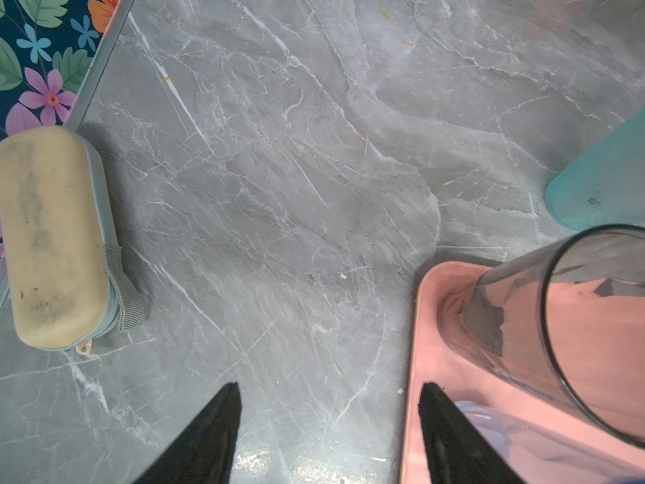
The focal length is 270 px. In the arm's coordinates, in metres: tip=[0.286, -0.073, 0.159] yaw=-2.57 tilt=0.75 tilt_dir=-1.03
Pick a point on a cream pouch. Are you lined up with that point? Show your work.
Cream pouch: at (72, 293)
Going straight down, the gripper lands at: (326, 357)
Offset right in the picture ~ -0.192 m
Offset up in the picture ~ 0.049 m
Picture right, in the arm's axes = (cos(yaw), sin(yaw)) = (cos(-2.57), sin(-2.57)) = (-0.841, -0.541)
Picture up, in the arm's axes = (-sin(yaw), cos(yaw)) = (0.541, -0.841)
Move = offset right * picture right + offset up * picture up = -0.192 * (-0.841, -0.541) + 0.049 * (0.541, -0.841) = (0.188, 0.063) m
New position = tip + move = (0.286, -0.073) + (0.188, 0.063) = (0.474, -0.010) m
Distance to move = sqrt(0.188**2 + 0.063**2) = 0.198 m
Lined up (within 0.02 m)? 0.198 >= 0.02, so no
